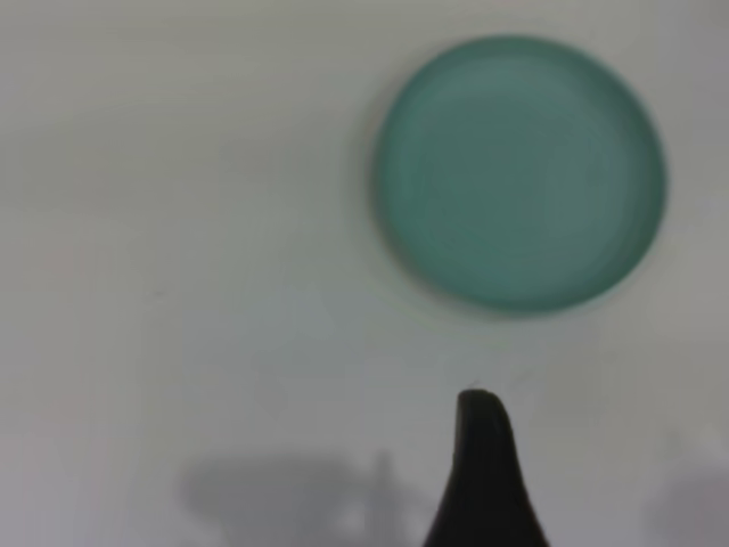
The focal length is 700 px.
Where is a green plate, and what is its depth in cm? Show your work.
Position in the image: (519, 168)
Opposite edges: (382, 129), (660, 218)
Apparent span = sqrt((660 - 382)^2 + (218 - 129)^2) = 292 px
Real span ≈ 19.8 cm
Depth = focal length * real span / apparent span = 700 * 19.8 / 292 = 47.5 cm
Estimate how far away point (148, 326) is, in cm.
45.3
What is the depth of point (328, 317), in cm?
46.1
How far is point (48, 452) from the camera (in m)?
0.430
